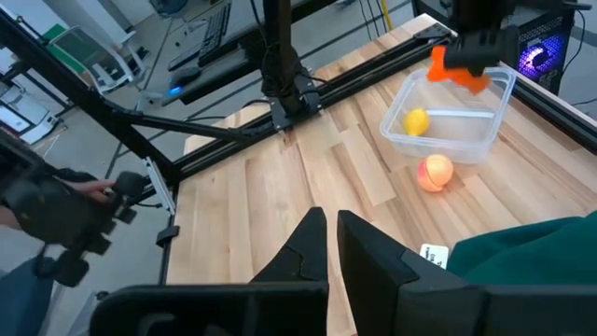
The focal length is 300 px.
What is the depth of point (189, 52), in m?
1.17
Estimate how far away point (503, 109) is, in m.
0.43
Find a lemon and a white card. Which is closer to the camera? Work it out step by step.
Lemon: pixel (415, 121), depth ≈ 52.4 cm
White card: pixel (434, 252), depth ≈ 41.1 cm
Compare the depths: 41.1 < 52.4
Answer: white card
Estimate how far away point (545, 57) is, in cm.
94.4
